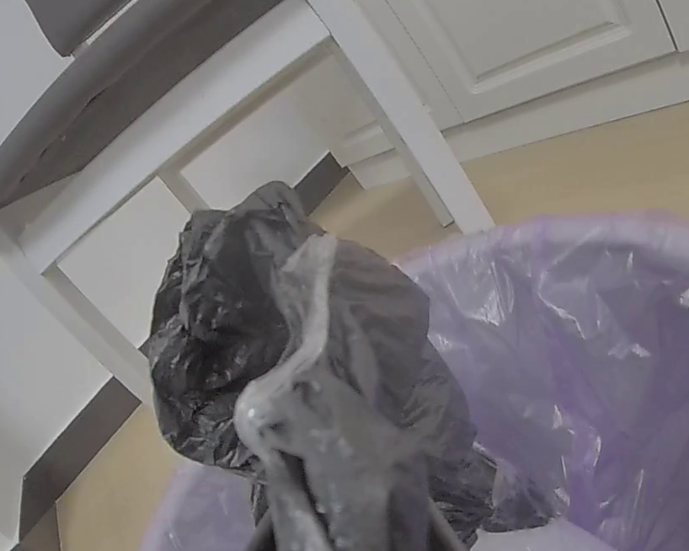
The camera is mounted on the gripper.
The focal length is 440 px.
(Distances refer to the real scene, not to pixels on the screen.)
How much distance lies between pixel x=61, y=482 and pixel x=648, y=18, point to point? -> 1.401 metres
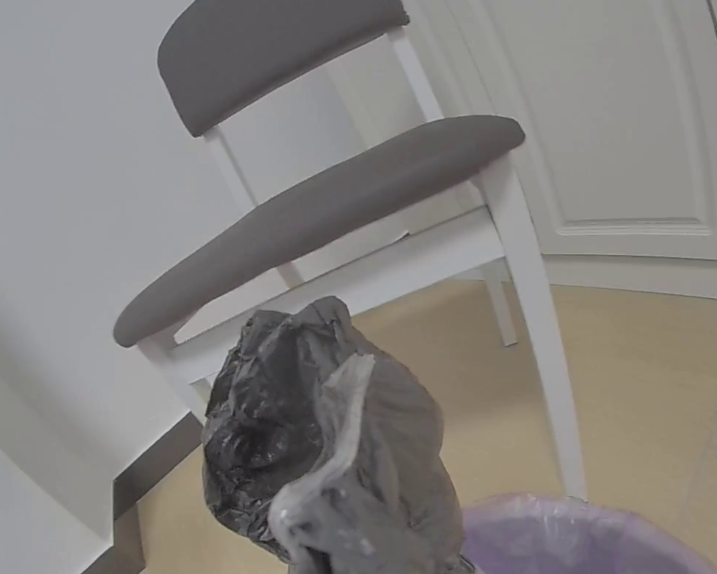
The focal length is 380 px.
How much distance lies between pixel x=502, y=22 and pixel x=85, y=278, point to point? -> 1.017 metres
